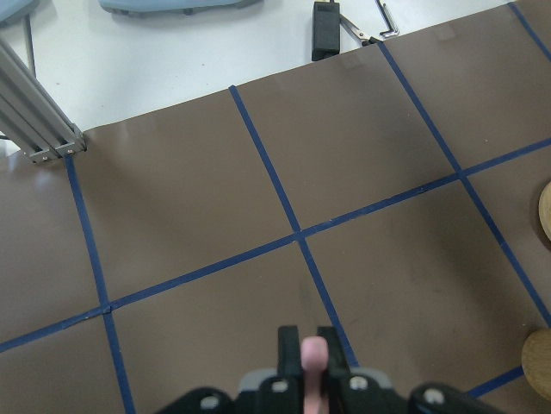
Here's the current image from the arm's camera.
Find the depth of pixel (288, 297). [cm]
Maybe 47.0 cm.
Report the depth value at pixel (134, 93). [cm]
Around 65.1 cm.
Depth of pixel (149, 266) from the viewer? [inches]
About 18.8 in.
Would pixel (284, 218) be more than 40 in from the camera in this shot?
no
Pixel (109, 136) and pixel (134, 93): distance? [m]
Straight line: 0.147 m.
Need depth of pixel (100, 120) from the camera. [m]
About 0.631 m.
